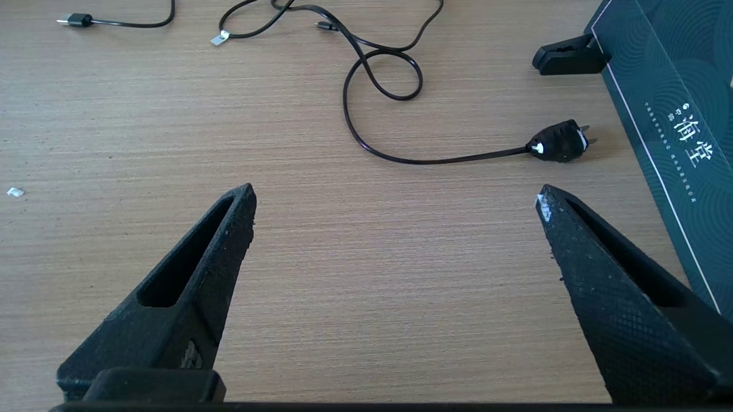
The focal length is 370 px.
width of the black plug @ 558,145: 31 mm
the connector @ 77,20–the black plug @ 558,145 distance: 440 mm
the black plug @ 558,145 camera range: 283 mm
